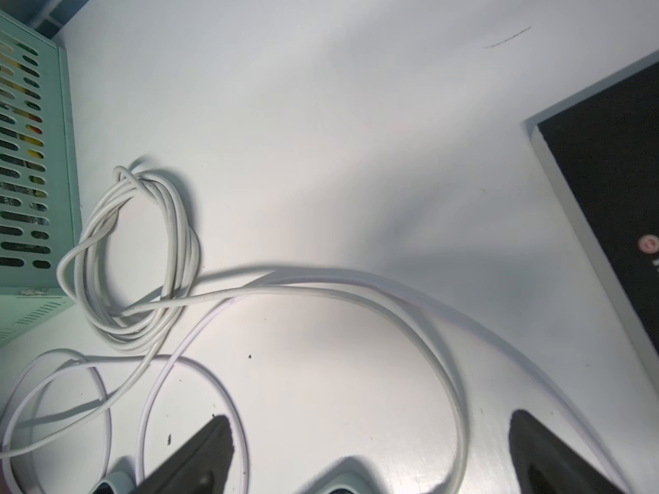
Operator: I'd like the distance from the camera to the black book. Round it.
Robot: 11 cm
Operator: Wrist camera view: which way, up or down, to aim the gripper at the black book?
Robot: up
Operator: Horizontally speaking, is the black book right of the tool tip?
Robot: yes
